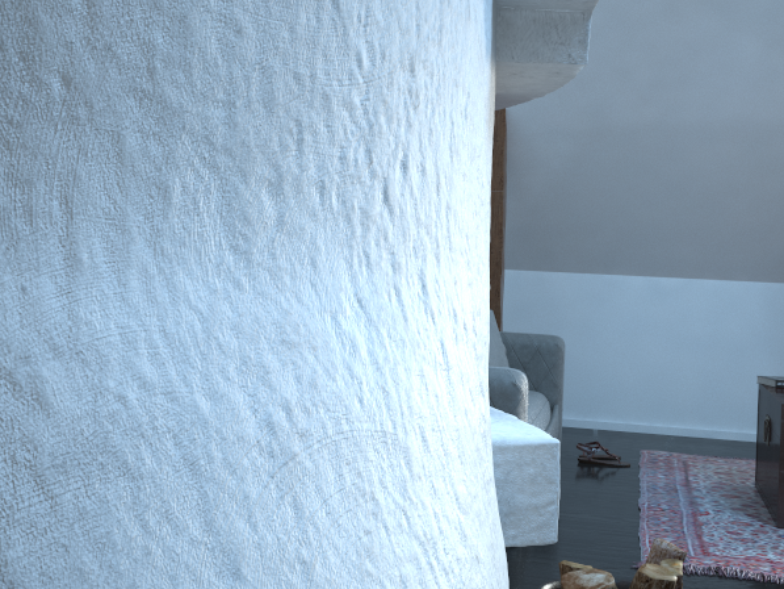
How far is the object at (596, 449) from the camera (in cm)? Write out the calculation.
Opposite edges: (580, 452), (619, 456)
Physical size ≈ 20.3 cm
Size in pixels = √((619 - 580)² + (456 - 452)²) = 39 px
Focal length ≈ 1160 px
Depth = focal length · physical size / size in pixels = 1160 · 20.3 / 39 = 603.8 cm
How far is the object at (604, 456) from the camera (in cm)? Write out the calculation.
Opposite edges: (577, 460), (630, 464)
Physical size ≈ 26.6 cm
Size in pixels = √((630 - 577)² + (464 - 460)²) = 53 px
Depth = focal length · physical size / size in pixels = 1160 · 26.6 / 53 = 582.2 cm
